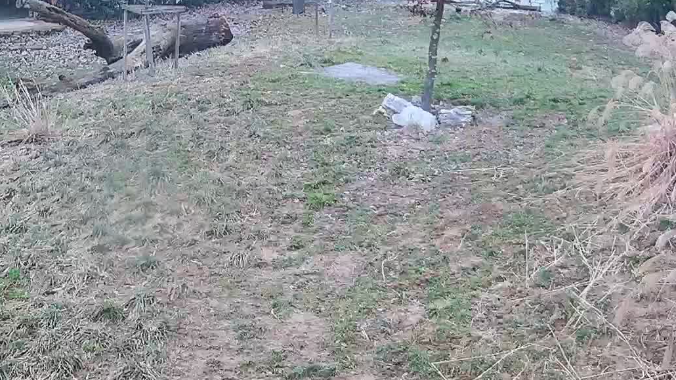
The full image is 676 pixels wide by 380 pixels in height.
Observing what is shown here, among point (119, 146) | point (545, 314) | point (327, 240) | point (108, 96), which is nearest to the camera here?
point (545, 314)

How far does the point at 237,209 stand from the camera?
6.54 meters

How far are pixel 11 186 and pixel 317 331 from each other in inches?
116

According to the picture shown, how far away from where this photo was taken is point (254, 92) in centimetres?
908

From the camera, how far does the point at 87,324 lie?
538 cm

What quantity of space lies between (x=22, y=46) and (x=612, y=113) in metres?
9.48

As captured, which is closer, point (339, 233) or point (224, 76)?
point (339, 233)

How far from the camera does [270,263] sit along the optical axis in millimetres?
5915

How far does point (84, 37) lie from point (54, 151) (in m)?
8.14

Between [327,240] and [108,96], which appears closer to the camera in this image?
[327,240]

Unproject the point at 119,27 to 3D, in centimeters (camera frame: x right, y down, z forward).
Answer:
(-336, -249, 1667)

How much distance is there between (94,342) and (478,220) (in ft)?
7.54

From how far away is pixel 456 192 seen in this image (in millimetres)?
6615

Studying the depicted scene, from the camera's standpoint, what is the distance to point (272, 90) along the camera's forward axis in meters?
9.20

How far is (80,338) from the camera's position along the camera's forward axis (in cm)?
527

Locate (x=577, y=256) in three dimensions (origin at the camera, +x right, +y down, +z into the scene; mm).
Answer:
(1251, 347, 5571)

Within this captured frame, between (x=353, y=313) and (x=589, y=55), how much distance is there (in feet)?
27.4

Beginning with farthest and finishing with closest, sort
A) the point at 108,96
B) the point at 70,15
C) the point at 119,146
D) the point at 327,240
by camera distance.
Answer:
the point at 70,15, the point at 108,96, the point at 119,146, the point at 327,240

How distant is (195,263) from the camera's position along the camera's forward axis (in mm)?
5941

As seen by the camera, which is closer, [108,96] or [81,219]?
[81,219]

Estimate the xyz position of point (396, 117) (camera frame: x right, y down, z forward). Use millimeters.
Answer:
(438, -547, 8106)

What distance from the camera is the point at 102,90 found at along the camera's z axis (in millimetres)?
10041

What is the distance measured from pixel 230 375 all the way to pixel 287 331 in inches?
17.1
